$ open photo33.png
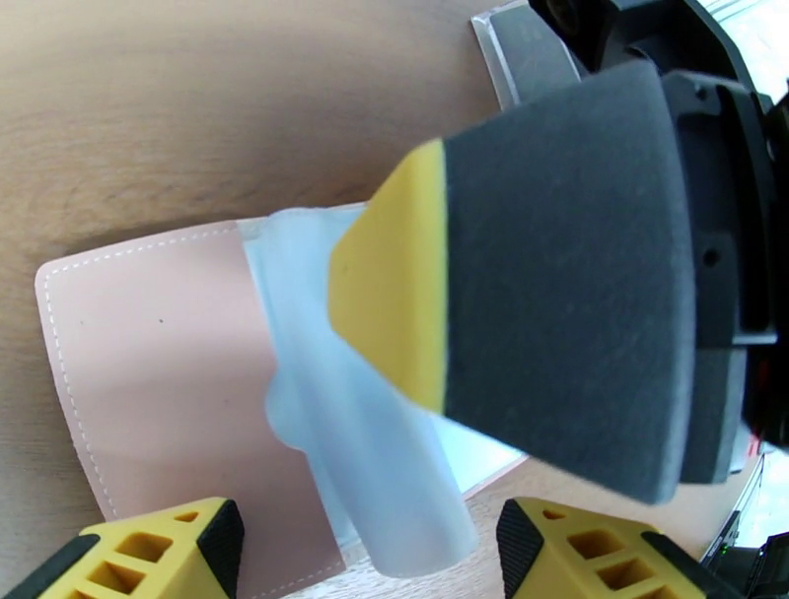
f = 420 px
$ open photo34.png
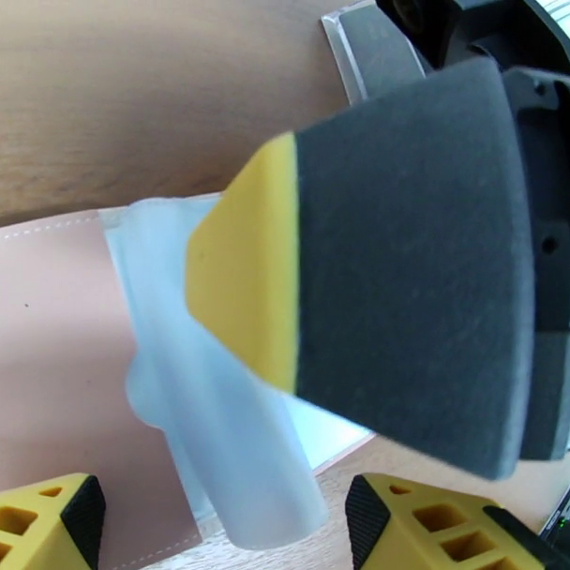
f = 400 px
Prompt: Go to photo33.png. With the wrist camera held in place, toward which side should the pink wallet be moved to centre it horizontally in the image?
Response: Right

